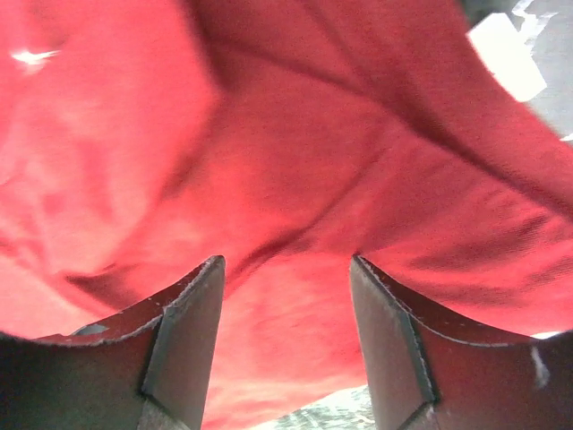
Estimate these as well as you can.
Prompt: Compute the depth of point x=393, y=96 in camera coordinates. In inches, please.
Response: 4.8 in

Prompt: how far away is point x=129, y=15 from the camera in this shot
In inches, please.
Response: 4.8 in

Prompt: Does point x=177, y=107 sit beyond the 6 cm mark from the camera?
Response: Yes

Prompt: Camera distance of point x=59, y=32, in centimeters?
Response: 13.0 cm

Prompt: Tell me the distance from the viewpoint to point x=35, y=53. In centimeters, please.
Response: 13.6 cm

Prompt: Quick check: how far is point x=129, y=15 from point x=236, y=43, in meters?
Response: 0.039 m

